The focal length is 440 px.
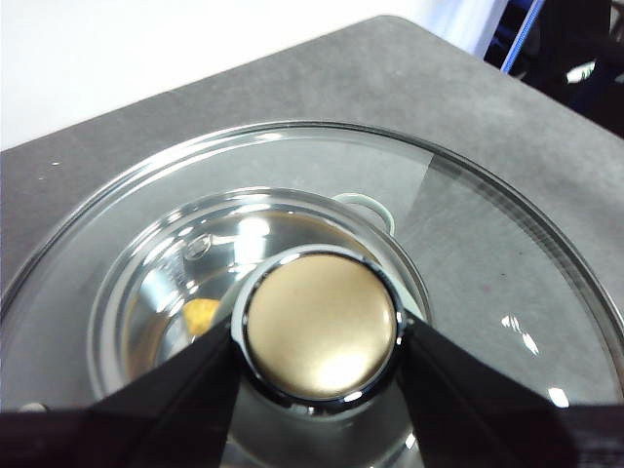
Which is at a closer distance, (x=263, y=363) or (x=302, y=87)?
(x=263, y=363)

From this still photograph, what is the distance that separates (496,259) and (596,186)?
24.8 cm

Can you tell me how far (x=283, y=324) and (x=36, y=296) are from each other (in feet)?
0.428

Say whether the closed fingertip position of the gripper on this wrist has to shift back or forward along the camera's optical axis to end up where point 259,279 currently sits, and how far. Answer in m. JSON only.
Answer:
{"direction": "back", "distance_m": 0.021}

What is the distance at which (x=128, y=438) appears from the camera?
66mm

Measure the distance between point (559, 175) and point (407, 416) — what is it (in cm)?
67.5

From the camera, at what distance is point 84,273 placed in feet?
0.630

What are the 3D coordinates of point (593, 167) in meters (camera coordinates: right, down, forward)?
(0.434, -0.107, 0.705)

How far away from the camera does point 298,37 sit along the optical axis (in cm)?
83.3

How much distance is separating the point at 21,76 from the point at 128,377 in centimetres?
51.9

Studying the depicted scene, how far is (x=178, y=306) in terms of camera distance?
0.200 metres

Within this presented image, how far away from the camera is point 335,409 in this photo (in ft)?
0.315

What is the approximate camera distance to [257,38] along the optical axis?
763 millimetres

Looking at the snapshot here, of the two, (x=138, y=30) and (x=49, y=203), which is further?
(x=138, y=30)

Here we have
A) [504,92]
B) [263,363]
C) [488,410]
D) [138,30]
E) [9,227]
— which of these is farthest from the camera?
[504,92]

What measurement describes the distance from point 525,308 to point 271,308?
49.0 centimetres

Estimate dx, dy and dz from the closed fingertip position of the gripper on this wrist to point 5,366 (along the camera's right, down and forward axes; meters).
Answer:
(-0.119, 0.023, 0.036)

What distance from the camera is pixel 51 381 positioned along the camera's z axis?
0.574 feet

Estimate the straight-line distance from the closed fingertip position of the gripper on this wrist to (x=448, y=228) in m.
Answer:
0.478

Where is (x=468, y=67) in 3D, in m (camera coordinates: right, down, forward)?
(0.288, -0.323, 0.860)

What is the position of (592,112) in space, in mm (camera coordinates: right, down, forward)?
(838, -375, 1365)

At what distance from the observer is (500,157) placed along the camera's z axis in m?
0.691

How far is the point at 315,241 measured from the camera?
21.2 cm

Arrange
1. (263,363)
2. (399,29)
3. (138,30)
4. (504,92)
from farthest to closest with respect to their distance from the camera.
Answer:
1. (399,29)
2. (504,92)
3. (138,30)
4. (263,363)

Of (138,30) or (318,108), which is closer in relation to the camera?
(138,30)

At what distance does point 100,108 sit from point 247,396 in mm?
634

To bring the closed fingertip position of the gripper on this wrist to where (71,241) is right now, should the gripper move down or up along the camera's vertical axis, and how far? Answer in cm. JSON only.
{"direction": "up", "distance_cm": 2.4}
